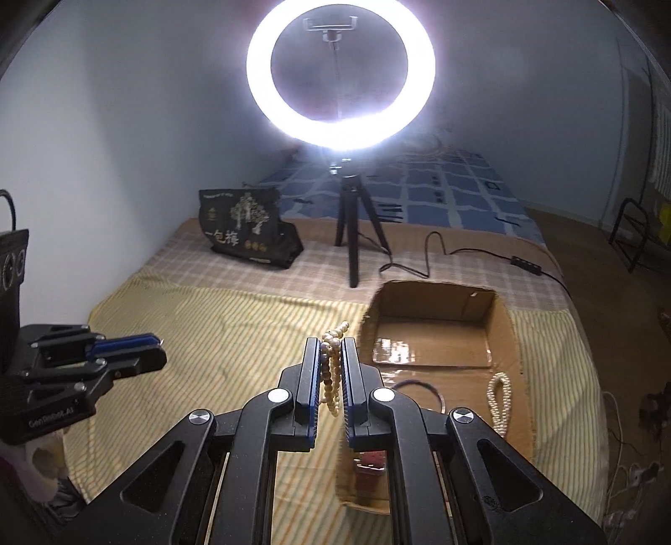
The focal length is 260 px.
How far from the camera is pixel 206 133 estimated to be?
0.678m

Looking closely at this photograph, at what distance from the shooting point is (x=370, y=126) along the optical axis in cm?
30.7

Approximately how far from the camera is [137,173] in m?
0.484

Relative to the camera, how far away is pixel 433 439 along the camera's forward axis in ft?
0.209

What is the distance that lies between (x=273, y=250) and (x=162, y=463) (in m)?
0.422

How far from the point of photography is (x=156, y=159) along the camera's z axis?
0.529 metres

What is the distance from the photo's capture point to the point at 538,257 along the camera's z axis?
0.422m

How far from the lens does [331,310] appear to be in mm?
374

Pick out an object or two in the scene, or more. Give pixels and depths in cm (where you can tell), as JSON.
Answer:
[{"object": "dark bangle", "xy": [419, 388]}, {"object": "pearl necklace", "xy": [332, 369]}, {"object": "box", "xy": [510, 334], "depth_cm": 23.9}, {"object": "pearl strand", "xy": [499, 398]}]

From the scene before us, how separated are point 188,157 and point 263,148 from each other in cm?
43.0

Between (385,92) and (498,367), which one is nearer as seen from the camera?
(498,367)

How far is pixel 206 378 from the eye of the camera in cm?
30.5

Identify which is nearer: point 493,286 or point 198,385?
point 198,385

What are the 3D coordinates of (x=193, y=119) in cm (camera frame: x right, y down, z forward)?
(-42.3, -49.4, 60.7)

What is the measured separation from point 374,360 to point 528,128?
5.409 ft

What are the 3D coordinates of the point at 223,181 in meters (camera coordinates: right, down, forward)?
(-0.378, -0.344, 0.815)

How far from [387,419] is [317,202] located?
2.302ft

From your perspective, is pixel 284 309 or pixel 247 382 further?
pixel 284 309
